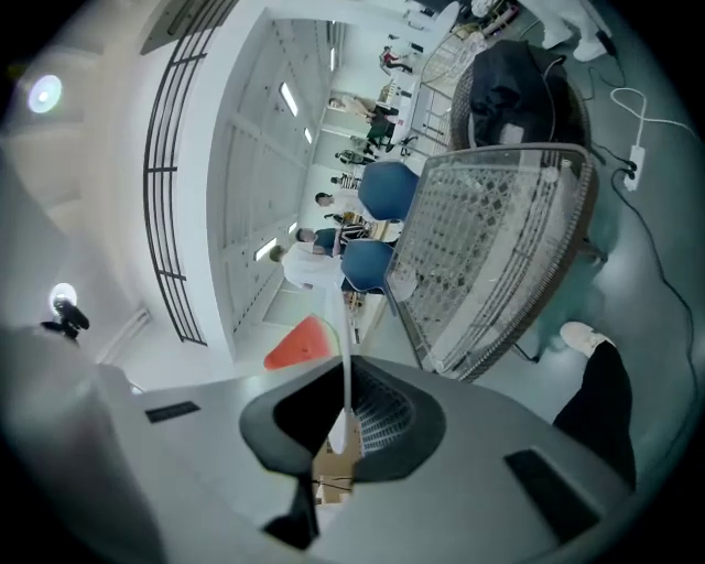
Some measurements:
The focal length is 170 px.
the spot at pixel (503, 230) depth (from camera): 30 cm
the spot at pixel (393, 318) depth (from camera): 219 cm
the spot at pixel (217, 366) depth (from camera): 243 cm
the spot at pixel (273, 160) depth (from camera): 300 cm
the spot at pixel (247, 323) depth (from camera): 356 cm
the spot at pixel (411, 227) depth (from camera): 68 cm
